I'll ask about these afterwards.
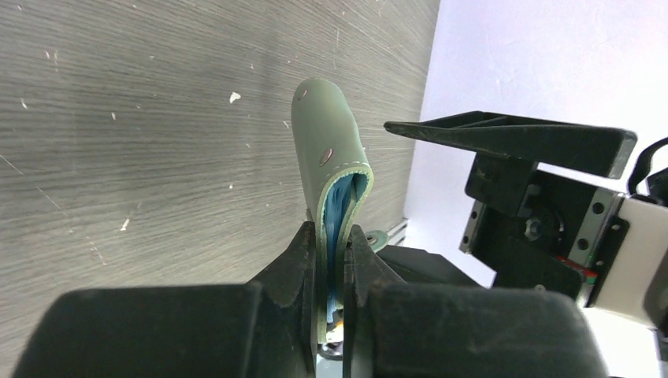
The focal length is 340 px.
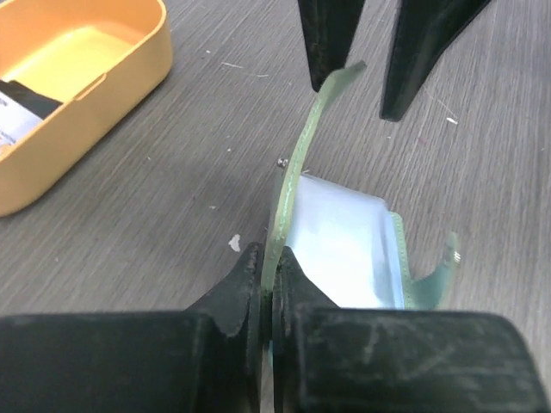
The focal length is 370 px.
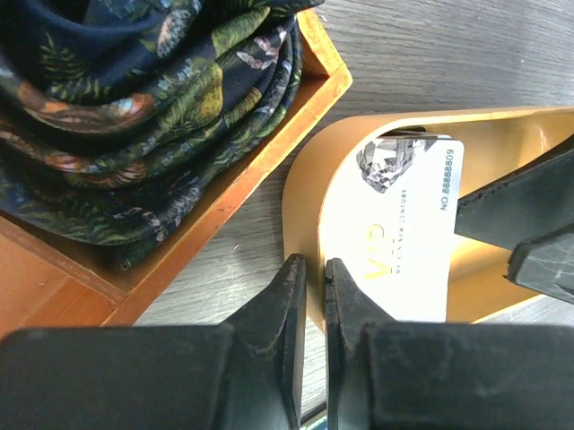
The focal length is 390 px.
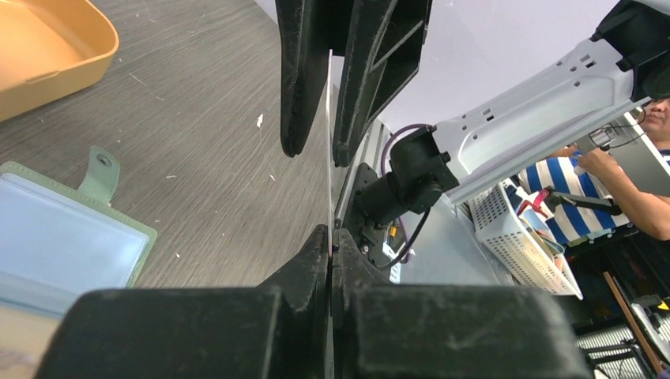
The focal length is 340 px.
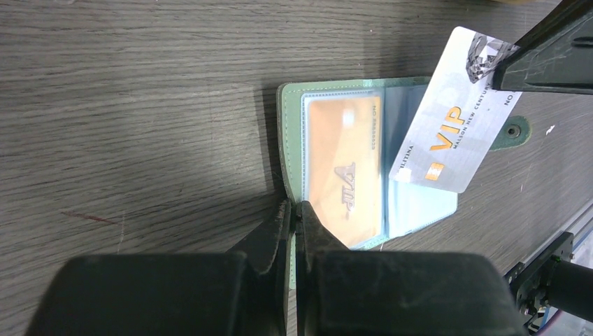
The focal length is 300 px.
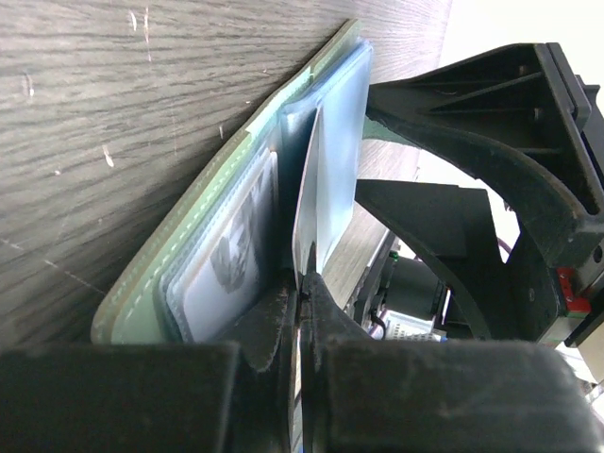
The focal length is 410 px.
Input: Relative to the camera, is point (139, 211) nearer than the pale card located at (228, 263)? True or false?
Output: true
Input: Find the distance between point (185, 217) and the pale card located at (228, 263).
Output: Point (185, 217) and the pale card located at (228, 263) sit about 0.8 inches from each other.
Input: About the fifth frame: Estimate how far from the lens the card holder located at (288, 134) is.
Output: Along the camera's viewing axis, the card holder located at (288, 134) is 5.4 inches out.
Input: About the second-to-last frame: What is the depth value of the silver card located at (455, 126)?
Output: The camera depth at the silver card located at (455, 126) is 6.4 inches.
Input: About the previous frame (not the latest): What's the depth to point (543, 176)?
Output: From the lens, point (543, 176) is about 14.4 inches away.
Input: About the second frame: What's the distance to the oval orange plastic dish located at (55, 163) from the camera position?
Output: From the look of it, the oval orange plastic dish located at (55, 163) is 8.2 inches from the camera.
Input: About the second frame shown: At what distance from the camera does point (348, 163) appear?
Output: Relative to the camera, point (348, 163) sits at a depth of 9.6 inches.
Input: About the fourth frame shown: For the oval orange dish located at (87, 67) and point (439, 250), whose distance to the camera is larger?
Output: Between the oval orange dish located at (87, 67) and point (439, 250), the more distant from the lens is point (439, 250).
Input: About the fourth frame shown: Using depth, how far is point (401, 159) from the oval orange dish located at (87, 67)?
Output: The Euclidean distance from point (401, 159) to the oval orange dish located at (87, 67) measures 13.0 inches.
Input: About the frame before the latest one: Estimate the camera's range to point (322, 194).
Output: The camera sees point (322, 194) at a depth of 6.0 inches.
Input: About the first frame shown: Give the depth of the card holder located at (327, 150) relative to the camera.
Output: Seen from the camera, the card holder located at (327, 150) lies at a depth of 5.0 inches.
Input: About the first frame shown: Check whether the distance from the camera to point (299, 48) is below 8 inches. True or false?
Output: false
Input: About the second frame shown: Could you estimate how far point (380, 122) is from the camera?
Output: Point (380, 122) is at a depth of 10.5 inches.
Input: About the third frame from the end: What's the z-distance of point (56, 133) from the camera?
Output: Point (56, 133) lies at roughly 10.1 inches from the camera.
